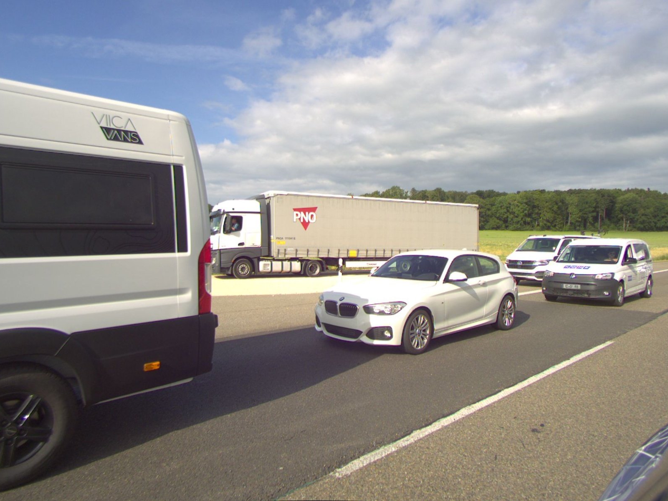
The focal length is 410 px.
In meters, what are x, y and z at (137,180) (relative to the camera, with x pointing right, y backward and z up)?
(-1.45, -3.00, 0.50)

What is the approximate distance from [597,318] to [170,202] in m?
8.98

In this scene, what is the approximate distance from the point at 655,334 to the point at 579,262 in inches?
188

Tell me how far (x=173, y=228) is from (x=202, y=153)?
0.65 meters

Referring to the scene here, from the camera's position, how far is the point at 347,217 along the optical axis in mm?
21777

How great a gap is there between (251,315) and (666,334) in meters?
7.52

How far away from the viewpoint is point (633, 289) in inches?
452

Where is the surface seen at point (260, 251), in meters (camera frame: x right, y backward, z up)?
(-3.50, -19.58, -0.06)

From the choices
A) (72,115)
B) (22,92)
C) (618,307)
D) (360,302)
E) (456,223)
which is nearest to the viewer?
(22,92)

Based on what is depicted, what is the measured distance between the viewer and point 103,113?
285cm

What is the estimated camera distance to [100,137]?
9.31ft

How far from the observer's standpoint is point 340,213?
21559mm

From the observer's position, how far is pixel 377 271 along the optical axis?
7.41 metres

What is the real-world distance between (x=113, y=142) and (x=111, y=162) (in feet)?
0.49

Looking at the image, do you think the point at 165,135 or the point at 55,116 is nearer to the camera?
the point at 55,116

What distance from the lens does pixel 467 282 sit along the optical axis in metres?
6.69

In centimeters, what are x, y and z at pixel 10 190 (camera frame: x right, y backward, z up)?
(-315, -390, 56)

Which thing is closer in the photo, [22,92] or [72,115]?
[22,92]

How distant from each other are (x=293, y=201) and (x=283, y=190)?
76 cm

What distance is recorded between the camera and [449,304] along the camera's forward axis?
6.30 m

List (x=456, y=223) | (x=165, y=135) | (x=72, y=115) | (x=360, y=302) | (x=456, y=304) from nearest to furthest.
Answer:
1. (x=72, y=115)
2. (x=165, y=135)
3. (x=360, y=302)
4. (x=456, y=304)
5. (x=456, y=223)

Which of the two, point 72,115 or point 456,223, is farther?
point 456,223

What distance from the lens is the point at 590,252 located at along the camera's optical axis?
13182mm
